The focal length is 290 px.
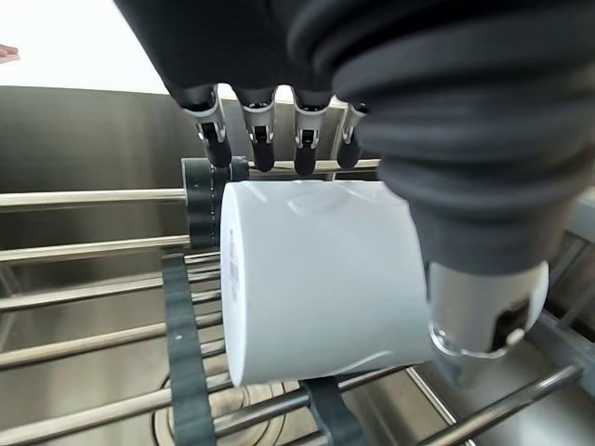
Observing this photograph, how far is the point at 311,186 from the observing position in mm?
115

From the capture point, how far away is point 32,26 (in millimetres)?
526

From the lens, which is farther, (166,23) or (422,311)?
(422,311)

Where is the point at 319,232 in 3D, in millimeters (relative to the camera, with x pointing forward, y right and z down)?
(100, 5, -2)

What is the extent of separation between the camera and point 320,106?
119mm

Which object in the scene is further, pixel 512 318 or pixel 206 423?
pixel 206 423

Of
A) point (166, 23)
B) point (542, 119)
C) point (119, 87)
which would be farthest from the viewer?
point (119, 87)

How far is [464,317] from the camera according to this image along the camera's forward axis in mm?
67

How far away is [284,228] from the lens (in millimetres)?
98

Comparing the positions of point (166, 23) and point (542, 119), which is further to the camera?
point (166, 23)

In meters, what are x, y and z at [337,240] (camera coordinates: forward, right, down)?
(0.100, 0.011, 0.000)

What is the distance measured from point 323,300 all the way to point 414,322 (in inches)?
1.37

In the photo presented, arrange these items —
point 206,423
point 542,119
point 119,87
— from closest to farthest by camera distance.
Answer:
point 542,119, point 206,423, point 119,87

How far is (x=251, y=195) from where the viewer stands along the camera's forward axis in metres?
0.10

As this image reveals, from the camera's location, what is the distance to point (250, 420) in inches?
4.14

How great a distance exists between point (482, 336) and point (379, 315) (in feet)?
0.11

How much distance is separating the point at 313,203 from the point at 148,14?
0.07m

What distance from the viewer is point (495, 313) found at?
2.51 inches

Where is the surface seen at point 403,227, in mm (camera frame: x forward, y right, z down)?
(109, 37, -4)

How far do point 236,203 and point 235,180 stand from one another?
6.9 cm

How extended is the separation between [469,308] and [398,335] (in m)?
0.04

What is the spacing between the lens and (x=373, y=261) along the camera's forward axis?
0.10 m

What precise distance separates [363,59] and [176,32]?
0.139 ft
